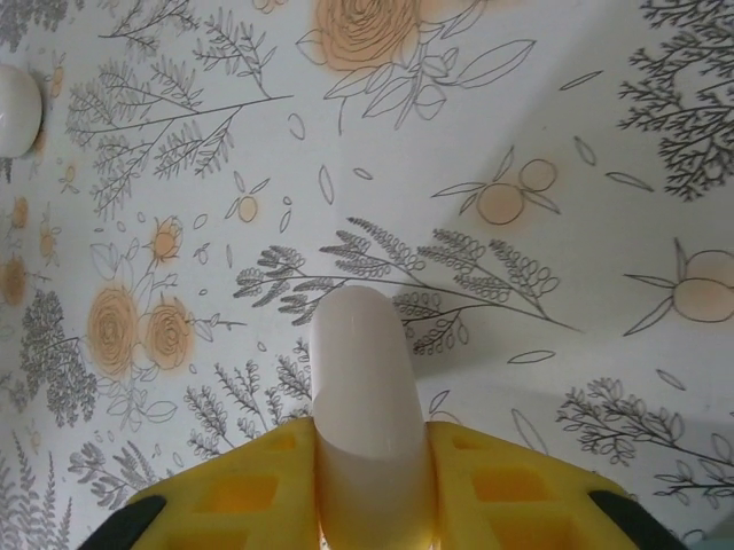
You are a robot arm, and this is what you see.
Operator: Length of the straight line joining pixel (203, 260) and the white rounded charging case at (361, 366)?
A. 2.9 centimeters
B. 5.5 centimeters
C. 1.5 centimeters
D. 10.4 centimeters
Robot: D. 10.4 centimeters
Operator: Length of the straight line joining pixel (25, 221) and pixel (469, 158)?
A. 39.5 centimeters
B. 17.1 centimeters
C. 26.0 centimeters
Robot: C. 26.0 centimeters
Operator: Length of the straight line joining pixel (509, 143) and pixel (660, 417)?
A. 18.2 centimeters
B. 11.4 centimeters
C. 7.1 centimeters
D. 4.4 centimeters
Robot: C. 7.1 centimeters
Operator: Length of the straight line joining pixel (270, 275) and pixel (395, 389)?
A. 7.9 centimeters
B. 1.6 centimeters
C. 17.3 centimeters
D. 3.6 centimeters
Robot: A. 7.9 centimeters
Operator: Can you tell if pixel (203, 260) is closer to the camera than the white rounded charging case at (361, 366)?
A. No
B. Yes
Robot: A. No
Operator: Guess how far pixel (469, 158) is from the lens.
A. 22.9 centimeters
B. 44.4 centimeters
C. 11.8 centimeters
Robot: C. 11.8 centimeters
